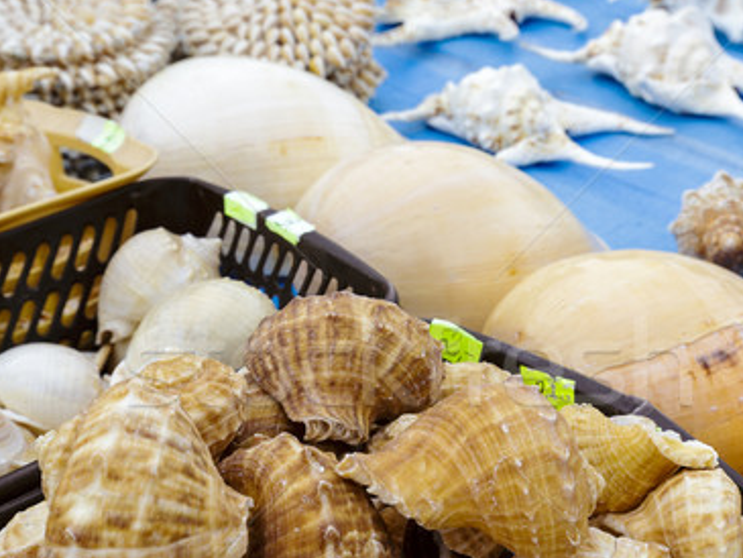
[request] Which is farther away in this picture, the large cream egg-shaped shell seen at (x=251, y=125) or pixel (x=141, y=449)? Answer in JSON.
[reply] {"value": "large cream egg-shaped shell seen at (x=251, y=125)"}
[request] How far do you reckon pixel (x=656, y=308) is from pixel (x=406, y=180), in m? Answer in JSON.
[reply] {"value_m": 0.143}
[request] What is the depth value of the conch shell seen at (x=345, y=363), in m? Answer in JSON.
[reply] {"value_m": 0.487}
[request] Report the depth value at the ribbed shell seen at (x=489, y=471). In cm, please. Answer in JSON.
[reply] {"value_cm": 44.5}
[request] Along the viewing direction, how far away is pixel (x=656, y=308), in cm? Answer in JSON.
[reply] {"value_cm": 57.5}
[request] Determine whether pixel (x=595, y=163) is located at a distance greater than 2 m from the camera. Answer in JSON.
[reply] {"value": false}
